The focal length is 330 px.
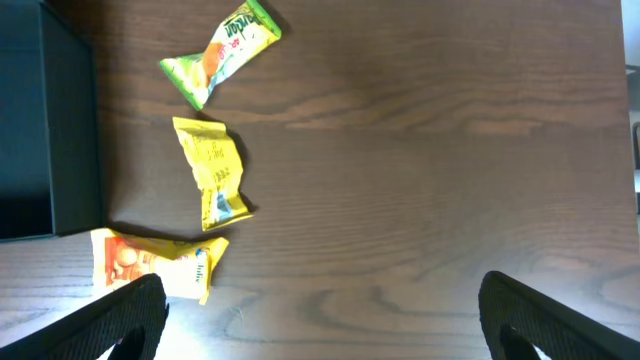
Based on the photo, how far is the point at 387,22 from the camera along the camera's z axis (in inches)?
15.45

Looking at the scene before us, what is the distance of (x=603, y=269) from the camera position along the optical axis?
0.44m

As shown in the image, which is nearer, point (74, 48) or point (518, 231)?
point (74, 48)

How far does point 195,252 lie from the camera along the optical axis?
308 millimetres

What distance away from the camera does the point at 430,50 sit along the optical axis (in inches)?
15.86

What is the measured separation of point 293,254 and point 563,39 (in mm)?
471

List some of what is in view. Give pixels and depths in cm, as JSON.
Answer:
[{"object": "green packet", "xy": [222, 52], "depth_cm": 32.0}, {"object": "orange packet", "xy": [150, 262], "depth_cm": 28.9}, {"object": "yellow packet", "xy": [213, 171], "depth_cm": 30.6}]

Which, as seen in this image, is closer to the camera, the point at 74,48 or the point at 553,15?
the point at 74,48

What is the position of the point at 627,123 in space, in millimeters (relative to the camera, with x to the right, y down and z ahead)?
(447, -79, 464)

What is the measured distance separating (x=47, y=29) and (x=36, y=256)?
204mm

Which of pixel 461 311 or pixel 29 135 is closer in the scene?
pixel 29 135

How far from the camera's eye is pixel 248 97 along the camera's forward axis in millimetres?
352

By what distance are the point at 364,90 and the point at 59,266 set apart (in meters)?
0.36

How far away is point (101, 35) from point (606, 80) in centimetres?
64.6

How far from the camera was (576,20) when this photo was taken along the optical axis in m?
0.46

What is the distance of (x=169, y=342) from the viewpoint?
12.65 inches

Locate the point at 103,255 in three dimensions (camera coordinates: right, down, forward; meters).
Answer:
(-0.188, 0.068, 0.283)

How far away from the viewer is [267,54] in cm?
35.9
